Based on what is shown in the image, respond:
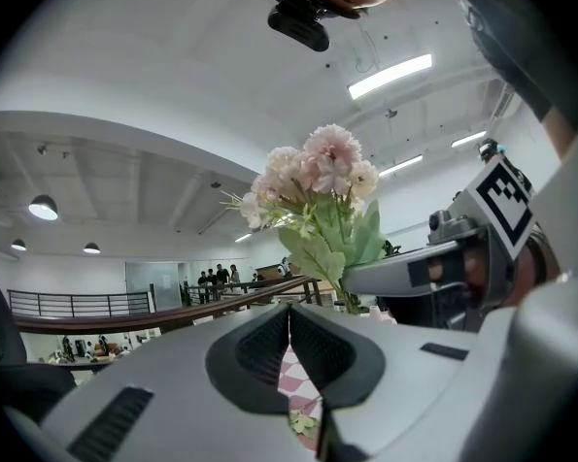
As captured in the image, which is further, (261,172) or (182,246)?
(182,246)

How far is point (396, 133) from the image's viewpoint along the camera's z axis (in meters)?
2.605

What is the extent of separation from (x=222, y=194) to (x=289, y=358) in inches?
150.55

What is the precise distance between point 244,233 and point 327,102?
4984mm

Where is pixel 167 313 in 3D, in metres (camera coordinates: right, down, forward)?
(-0.644, 0.443, 0.578)

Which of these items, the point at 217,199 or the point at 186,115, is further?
the point at 217,199

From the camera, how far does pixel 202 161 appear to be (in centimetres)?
110.6

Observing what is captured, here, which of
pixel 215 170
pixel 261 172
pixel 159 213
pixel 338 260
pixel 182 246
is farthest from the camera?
pixel 182 246

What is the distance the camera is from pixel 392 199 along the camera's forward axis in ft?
13.492

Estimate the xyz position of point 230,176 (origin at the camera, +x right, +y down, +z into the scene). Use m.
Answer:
(-0.591, -0.564, 1.388)

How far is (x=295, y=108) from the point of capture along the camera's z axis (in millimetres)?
2033

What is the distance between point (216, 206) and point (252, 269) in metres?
2.977

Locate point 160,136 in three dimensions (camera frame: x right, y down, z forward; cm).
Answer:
(-91.3, -69.0, 73.6)

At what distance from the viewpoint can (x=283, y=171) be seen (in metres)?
0.155

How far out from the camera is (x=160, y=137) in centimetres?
74.4

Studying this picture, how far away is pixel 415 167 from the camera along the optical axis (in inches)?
136.90

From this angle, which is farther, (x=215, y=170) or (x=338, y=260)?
(x=215, y=170)

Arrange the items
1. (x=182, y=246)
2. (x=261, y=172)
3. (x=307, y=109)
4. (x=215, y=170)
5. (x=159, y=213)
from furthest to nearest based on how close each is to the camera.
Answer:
(x=182, y=246), (x=159, y=213), (x=307, y=109), (x=261, y=172), (x=215, y=170)

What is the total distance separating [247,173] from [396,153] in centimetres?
423.2

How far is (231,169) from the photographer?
130.2 cm

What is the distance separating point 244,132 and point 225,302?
1.771 m

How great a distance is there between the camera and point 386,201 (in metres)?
4.269

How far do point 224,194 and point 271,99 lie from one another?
2501 millimetres
